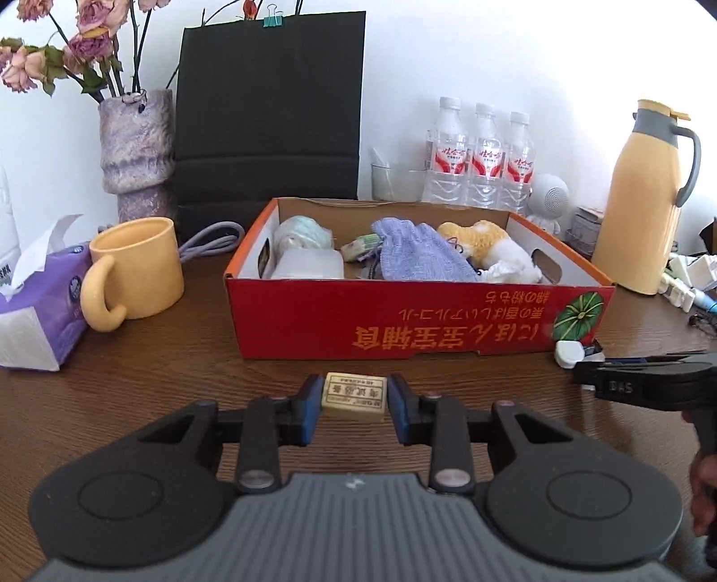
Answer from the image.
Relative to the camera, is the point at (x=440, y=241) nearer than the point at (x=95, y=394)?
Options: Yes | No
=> No
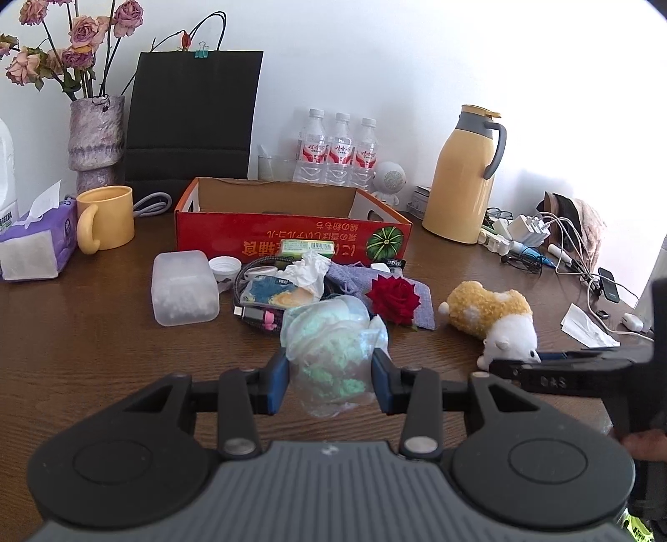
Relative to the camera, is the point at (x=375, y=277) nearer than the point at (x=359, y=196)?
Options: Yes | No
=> Yes
